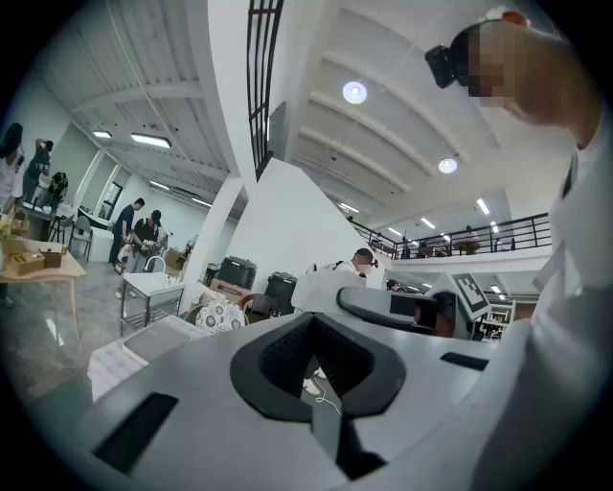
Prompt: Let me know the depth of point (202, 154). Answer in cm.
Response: 202.8 centimeters.

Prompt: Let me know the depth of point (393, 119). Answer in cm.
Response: 319.6 centimeters.

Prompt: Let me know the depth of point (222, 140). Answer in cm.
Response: 133.4 centimeters.

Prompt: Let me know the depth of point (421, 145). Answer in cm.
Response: 353.9 centimeters.

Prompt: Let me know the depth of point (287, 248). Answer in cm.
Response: 297.8 centimeters.

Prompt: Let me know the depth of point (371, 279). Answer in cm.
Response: 347.6 centimeters.

